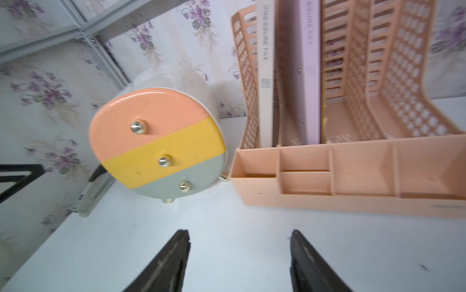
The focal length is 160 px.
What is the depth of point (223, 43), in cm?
51.7
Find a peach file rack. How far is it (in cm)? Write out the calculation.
Location: (355, 181)
Edges: (348, 142), (348, 211)
Size in pixels = 211 - 142 = 69 px
Physical size ≈ 10.5 cm
Distance from the camera = focal length * physical size / size in pixels = 160 * 10.5 / 69 = 24.3 cm
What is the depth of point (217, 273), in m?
0.276
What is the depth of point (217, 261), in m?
0.288
